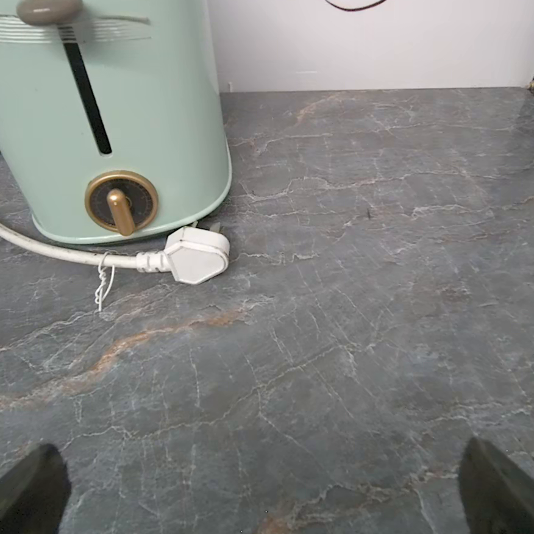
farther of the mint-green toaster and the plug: the plug
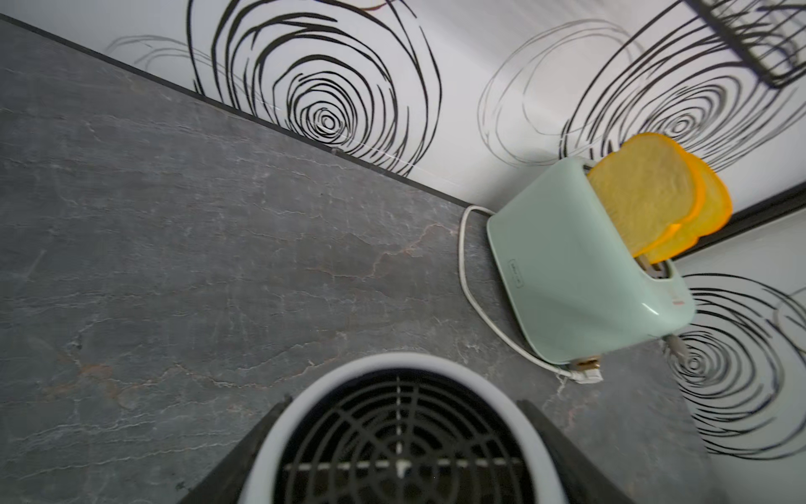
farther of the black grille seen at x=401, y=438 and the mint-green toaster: the mint-green toaster
